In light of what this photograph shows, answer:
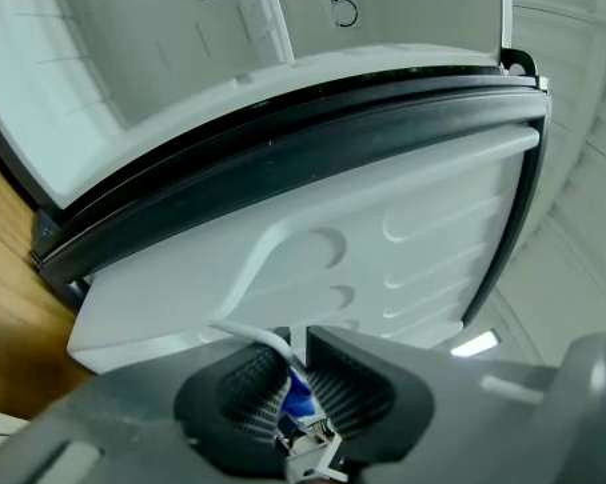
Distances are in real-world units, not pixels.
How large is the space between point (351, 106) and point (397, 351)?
0.110m

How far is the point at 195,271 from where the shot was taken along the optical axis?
86mm

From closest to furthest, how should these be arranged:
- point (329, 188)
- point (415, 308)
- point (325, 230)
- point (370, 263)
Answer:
point (329, 188) < point (325, 230) < point (370, 263) < point (415, 308)

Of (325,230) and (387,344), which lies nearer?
(387,344)

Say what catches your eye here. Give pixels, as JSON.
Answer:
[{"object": "thin white bar", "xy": [266, 338]}]

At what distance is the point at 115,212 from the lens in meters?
0.085

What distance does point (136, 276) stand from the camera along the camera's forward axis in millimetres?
94

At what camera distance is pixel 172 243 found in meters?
0.104

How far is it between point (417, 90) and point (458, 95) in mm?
31

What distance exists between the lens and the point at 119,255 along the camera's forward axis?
0.319 feet

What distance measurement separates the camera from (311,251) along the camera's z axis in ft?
0.450

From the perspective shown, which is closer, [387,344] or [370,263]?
[387,344]

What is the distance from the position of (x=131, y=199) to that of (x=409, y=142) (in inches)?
5.90

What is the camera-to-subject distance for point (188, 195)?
8.7 centimetres

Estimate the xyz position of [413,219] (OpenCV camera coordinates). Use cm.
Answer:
(8.3, -1.6, 14.1)

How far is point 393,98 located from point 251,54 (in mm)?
259

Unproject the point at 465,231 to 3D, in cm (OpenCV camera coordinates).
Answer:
(16.1, -0.8, 17.0)

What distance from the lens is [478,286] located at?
0.265 meters
